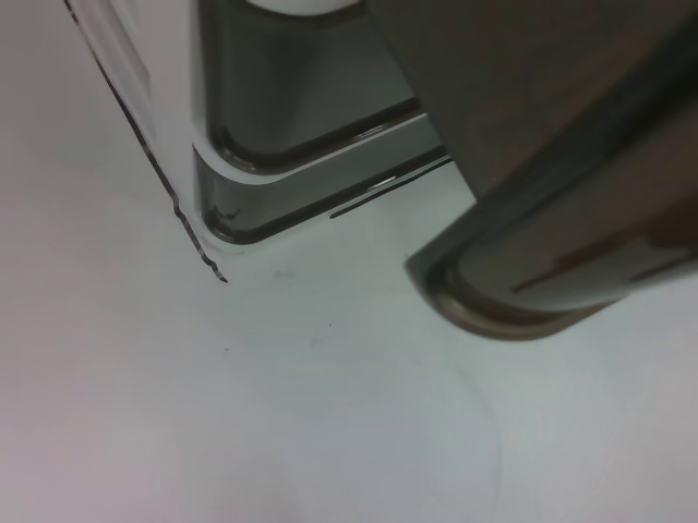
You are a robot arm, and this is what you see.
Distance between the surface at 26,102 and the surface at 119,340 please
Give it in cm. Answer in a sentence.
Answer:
The real-world distance between the surface at 26,102 and the surface at 119,340 is approximately 11.4 centimeters.
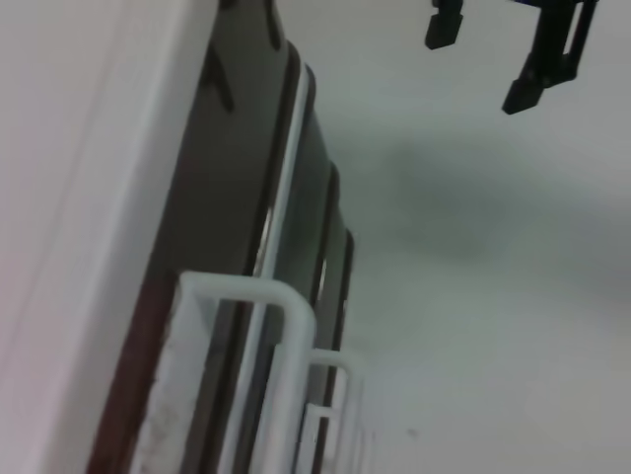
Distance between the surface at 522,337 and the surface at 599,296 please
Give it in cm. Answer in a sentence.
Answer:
The real-world distance between the surface at 522,337 and the surface at 599,296 is approximately 5.0 centimeters.
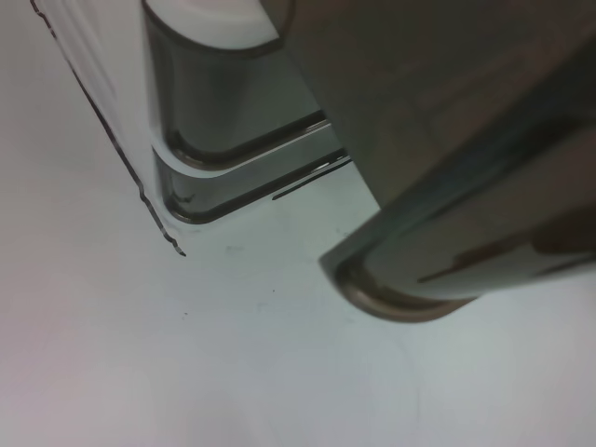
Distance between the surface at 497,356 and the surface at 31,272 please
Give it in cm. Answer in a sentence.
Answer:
The real-world distance between the surface at 497,356 and the surface at 31,272 is approximately 25.4 centimeters.
